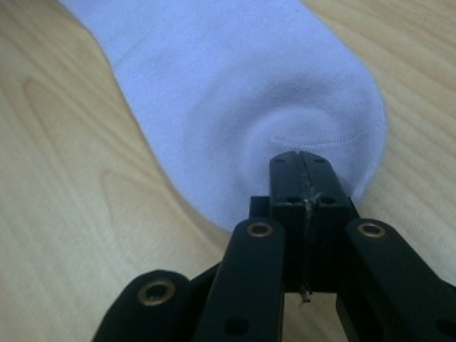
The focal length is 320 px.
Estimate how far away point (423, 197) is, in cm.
11.2
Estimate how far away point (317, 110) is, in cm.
10.6
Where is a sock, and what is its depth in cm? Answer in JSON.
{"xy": [247, 88], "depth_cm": 10.7}
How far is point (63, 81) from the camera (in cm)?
13.3
